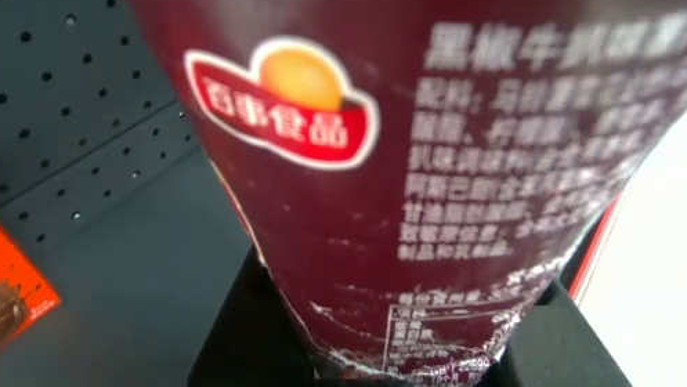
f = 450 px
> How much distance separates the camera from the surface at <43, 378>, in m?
It's about 0.257 m away.
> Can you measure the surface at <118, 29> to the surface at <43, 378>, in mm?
approx 205 mm
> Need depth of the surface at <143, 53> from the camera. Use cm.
It's about 28.9 cm away.
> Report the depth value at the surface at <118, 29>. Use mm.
It's 266 mm away.
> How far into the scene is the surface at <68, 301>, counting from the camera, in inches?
Depth: 11.2 in.
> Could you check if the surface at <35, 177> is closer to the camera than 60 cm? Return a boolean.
true
